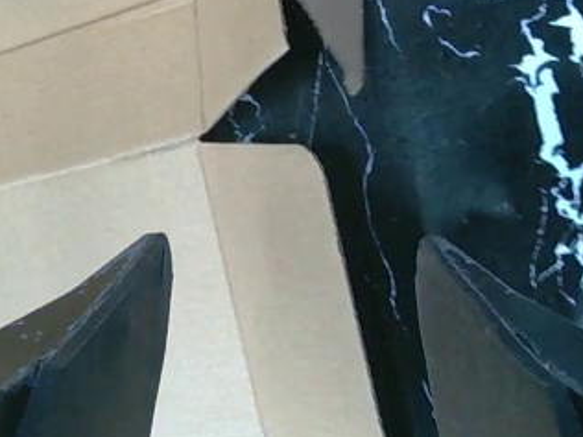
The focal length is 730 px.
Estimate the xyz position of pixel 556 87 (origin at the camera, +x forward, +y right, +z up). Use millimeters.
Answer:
(224, 83, 41)

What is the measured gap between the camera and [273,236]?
246mm

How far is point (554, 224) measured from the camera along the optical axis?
0.741 ft

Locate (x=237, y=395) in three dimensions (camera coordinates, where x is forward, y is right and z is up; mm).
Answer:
(257, -19, -61)

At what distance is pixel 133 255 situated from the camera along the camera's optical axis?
0.436ft

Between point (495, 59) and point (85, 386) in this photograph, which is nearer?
point (85, 386)

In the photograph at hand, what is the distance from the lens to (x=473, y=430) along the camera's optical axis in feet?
0.347

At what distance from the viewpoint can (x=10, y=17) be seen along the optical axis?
27.1cm

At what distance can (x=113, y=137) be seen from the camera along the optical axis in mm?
266

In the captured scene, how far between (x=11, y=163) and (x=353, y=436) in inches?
6.47

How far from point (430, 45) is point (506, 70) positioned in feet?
0.086

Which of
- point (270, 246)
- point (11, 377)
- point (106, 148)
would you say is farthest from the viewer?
point (106, 148)

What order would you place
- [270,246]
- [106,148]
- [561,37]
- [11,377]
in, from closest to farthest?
[11,377]
[561,37]
[270,246]
[106,148]

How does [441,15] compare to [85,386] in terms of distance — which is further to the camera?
[441,15]

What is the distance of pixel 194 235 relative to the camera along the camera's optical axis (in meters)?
0.258

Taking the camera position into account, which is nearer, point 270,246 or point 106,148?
point 270,246

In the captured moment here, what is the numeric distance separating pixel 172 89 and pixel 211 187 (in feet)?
0.127

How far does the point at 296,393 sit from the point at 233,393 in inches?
0.95

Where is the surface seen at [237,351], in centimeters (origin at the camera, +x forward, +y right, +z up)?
(25.6, -1.9, -4.6)

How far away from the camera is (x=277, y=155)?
0.787ft

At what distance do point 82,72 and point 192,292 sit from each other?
0.311ft

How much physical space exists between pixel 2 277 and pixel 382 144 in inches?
6.22

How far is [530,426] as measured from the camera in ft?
0.261
